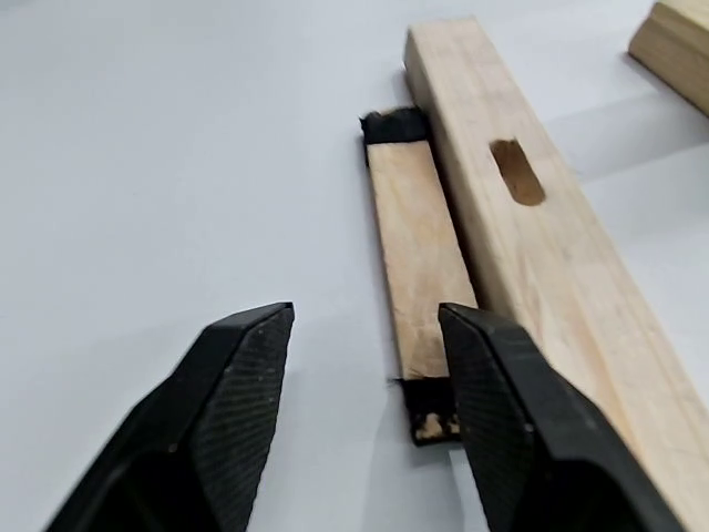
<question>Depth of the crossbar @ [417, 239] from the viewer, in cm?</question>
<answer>Close to 12.4 centimetres.</answer>
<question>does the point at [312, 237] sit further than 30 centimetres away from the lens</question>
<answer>nope</answer>
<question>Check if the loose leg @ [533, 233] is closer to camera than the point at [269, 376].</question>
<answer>nope</answer>
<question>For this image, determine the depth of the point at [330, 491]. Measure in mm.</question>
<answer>I'd say 92 millimetres.</answer>
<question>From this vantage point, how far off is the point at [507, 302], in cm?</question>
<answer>Around 10.2 centimetres.</answer>
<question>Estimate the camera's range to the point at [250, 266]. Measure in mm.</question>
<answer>It's roughly 128 millimetres from the lens.</answer>
